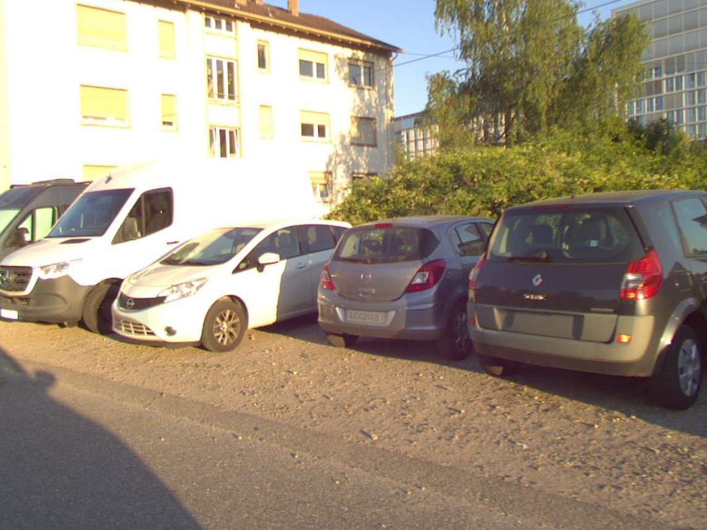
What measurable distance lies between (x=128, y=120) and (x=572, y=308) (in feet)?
68.2

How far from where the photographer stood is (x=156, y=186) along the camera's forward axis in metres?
9.32

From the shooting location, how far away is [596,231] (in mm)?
4690

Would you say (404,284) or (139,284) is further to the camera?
(139,284)

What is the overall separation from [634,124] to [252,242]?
773 inches

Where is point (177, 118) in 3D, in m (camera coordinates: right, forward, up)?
(-6.87, 23.43, 5.55)

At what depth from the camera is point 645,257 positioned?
454cm

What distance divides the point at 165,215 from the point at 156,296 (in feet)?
9.39

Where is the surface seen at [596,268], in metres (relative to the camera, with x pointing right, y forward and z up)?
(1.78, 4.62, -0.02)

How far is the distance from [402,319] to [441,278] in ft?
1.81

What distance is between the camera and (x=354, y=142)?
30129 millimetres

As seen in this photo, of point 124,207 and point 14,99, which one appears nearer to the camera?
point 124,207

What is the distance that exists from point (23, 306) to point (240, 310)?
11.1 feet

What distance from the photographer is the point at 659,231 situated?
4694 mm

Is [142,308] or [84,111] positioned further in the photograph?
[84,111]

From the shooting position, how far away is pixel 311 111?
92.2 ft

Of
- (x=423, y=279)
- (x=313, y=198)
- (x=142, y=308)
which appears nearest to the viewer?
(x=423, y=279)

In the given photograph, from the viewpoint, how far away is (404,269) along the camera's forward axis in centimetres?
625

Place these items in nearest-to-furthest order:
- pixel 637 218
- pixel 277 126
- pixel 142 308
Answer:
pixel 637 218, pixel 142 308, pixel 277 126

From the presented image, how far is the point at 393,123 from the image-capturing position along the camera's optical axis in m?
31.7

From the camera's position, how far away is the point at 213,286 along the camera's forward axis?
714 cm

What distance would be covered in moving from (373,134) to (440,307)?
2572cm

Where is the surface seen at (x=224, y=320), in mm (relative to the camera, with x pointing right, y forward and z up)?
(-1525, 7232, -638)
